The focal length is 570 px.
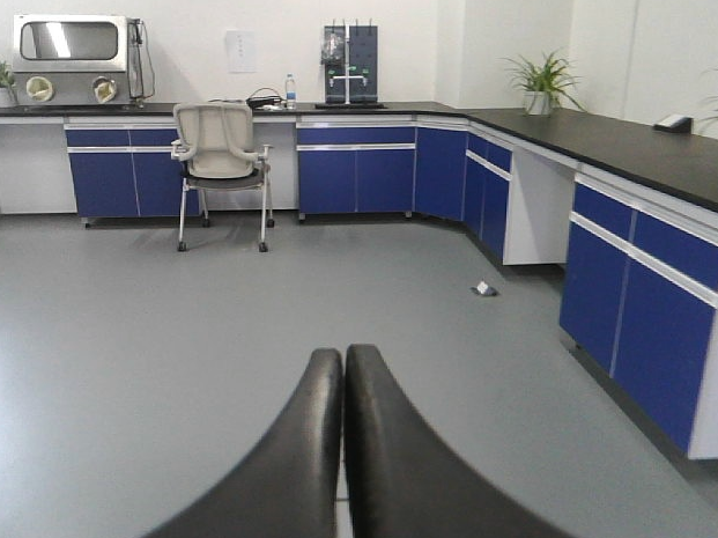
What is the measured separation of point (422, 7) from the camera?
402.5 cm

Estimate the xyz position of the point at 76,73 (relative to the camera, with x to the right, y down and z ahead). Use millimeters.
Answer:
(-1793, -1244, 3546)

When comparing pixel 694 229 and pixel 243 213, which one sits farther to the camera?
pixel 243 213

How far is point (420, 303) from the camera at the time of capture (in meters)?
2.631

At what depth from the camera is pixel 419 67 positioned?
4184mm

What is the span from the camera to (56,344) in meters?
2.260

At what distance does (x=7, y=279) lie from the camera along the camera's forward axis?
2.917m

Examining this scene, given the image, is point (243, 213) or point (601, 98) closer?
point (601, 98)

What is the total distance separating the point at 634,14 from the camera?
289.2 centimetres

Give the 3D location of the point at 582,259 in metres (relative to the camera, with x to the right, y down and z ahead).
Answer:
(0.783, -0.034, 2.038)

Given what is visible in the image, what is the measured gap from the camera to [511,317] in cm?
248.5

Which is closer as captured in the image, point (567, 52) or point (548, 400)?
point (548, 400)

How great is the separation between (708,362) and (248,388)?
1351mm

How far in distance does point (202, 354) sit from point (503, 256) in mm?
1567

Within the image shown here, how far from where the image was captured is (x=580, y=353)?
2196 mm

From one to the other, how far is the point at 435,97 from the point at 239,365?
2.844 m

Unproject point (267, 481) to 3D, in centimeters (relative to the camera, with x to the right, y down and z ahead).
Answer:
(-1.1, 2.6, 7.1)

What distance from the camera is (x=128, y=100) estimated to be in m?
3.644

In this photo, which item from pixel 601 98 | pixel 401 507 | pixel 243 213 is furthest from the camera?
pixel 243 213

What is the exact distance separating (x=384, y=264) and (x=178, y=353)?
4.253ft

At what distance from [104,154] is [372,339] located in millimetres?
2302

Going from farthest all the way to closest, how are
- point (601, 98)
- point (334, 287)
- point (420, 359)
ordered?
point (601, 98)
point (334, 287)
point (420, 359)

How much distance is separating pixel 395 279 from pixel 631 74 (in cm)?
160.8
